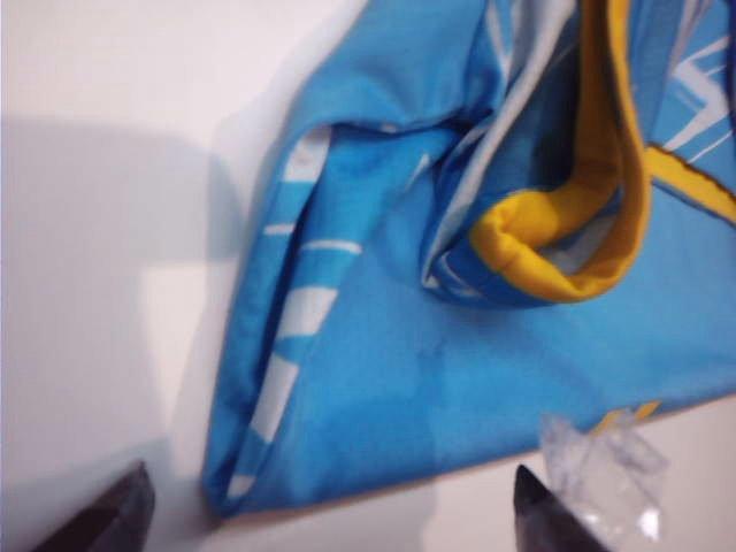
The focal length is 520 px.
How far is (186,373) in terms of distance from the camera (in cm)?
11.2

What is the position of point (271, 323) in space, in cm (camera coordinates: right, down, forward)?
(-2.5, 1.1, 12.1)

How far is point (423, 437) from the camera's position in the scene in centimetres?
15.3

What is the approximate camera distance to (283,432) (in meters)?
0.117

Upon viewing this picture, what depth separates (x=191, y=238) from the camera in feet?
0.369

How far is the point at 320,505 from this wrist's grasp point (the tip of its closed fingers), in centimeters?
4.3

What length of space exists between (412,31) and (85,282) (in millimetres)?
102

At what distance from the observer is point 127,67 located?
0.104m

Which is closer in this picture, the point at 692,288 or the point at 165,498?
the point at 165,498

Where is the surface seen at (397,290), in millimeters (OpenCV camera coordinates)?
(6, 4, 150)

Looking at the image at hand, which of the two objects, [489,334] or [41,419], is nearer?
[41,419]

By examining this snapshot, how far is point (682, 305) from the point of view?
0.866ft

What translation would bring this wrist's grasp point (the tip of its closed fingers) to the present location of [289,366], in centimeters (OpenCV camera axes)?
(-1.0, -1.8, 2.1)

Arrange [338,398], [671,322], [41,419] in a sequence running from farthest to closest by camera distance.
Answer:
[671,322], [338,398], [41,419]

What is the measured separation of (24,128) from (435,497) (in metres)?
0.139

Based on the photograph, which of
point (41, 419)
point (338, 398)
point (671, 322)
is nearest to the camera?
point (41, 419)

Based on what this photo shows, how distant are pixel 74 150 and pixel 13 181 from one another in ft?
0.039

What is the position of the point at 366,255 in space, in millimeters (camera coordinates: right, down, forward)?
(-3, -6, 144)

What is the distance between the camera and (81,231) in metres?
0.100

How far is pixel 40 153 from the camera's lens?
96mm

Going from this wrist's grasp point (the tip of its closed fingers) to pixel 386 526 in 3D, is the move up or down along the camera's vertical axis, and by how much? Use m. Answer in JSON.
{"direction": "down", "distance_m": 0.032}

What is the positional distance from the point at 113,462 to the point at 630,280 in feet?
0.700

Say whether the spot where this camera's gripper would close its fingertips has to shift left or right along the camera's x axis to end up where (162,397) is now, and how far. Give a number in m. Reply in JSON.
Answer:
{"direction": "left", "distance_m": 0.036}

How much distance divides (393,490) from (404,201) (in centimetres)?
8.2

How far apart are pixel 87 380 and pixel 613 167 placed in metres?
0.155

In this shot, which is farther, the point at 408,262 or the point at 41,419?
the point at 408,262

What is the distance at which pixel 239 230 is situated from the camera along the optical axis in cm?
11.9
